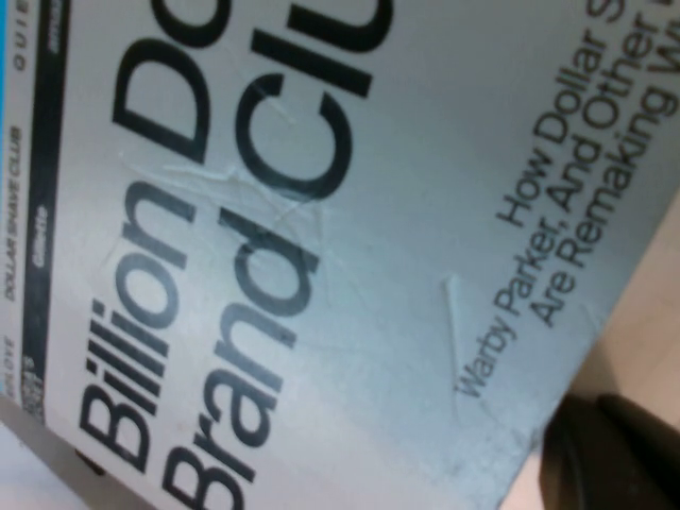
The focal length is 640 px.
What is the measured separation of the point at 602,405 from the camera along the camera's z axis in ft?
0.36

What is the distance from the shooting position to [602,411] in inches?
4.18

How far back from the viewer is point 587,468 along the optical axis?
9.2 centimetres

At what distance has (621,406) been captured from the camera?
0.356 ft
